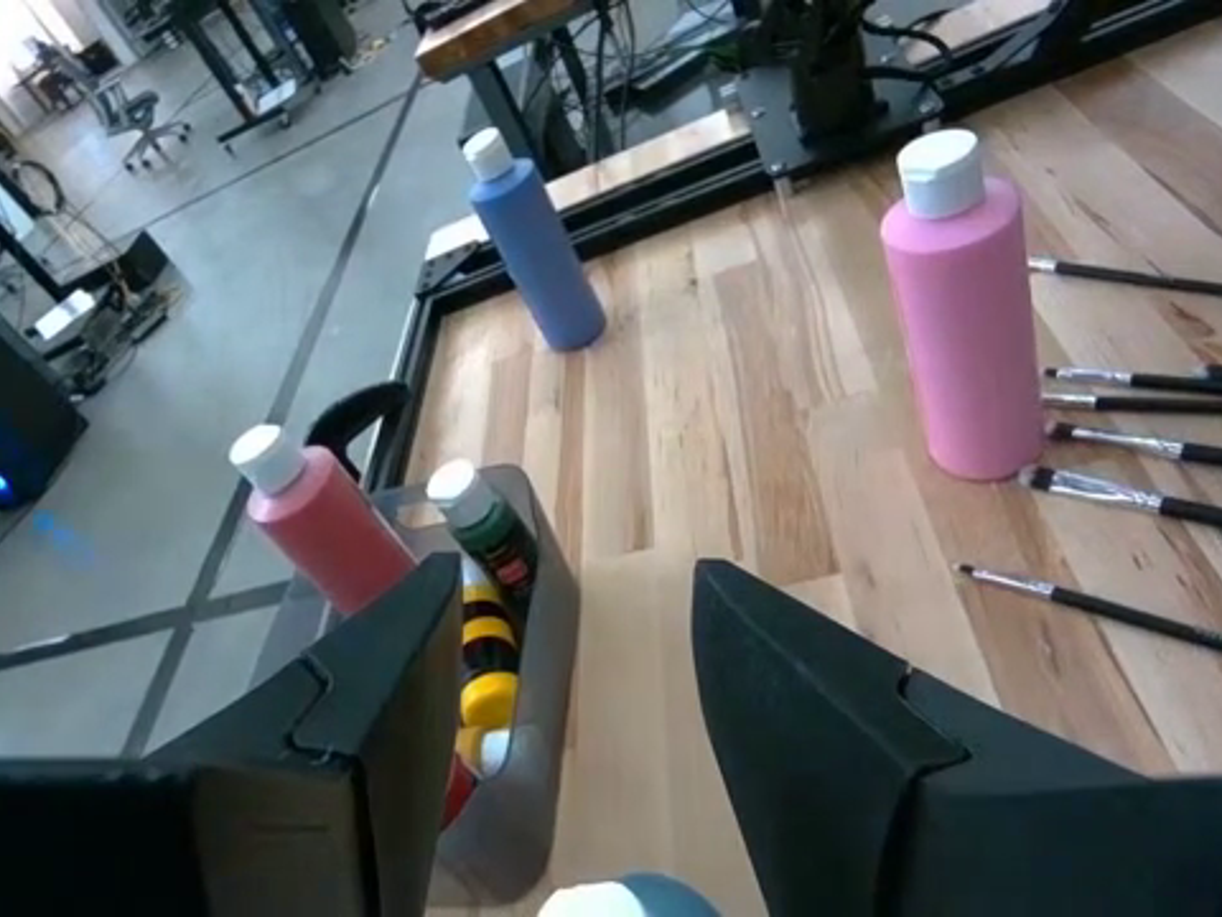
If columns are counted from the image's right edge, is the blue-capped bottle at [510, 199]'s column number minus the white cap at [940, 161]'s negative or positive?
=> Positive.
After rotating the image a quarter turn to the left, would the blue-capped bottle at [510, 199] sit above or below the white cap at [940, 161]?
=> Below.
If a depth cutoff kept only the closer of the white cap at [940, 161] and the blue-capped bottle at [510, 199], would the white cap at [940, 161] be kept?
=> Yes.
If this scene were split into depth-ordered layers for compositing, would the layer for the white cap at [940, 161] sit below the layer for the blue-capped bottle at [510, 199]?
=> No.
